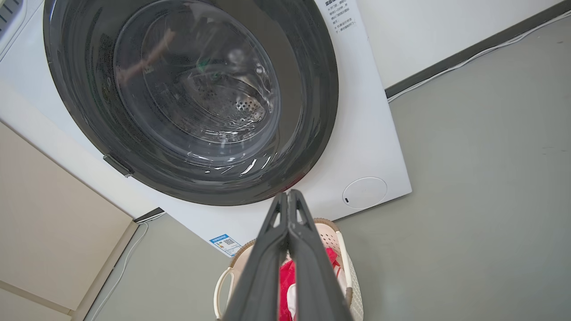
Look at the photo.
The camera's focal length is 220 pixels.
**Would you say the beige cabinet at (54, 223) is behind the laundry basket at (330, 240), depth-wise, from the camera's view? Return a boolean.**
True

